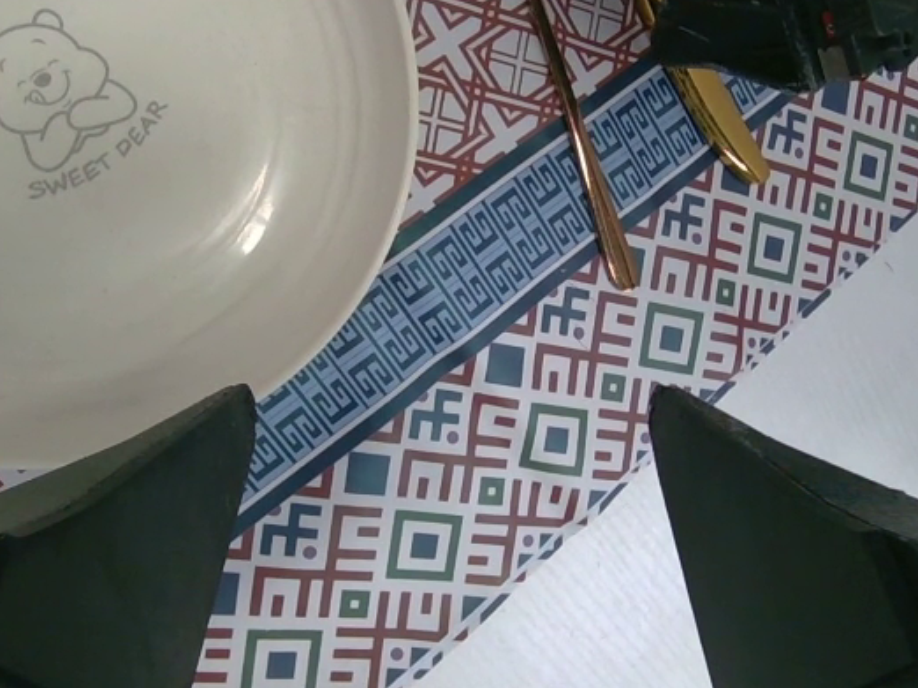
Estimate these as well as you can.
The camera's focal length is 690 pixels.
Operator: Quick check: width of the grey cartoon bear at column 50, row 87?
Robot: 3.2cm.
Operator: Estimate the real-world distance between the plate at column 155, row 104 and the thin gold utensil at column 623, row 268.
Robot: 16.9cm.
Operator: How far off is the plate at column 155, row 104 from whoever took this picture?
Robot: 20.2cm.
